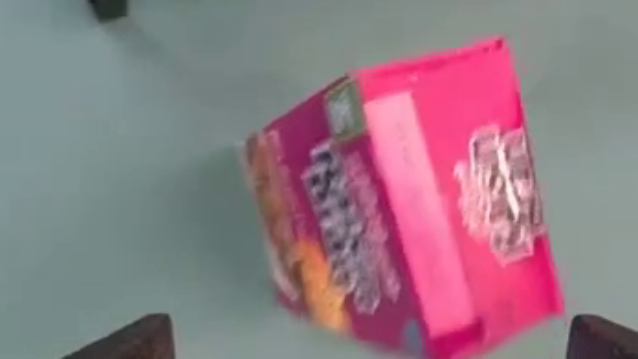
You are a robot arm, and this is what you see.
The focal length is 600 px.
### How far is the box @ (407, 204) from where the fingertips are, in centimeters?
3.4

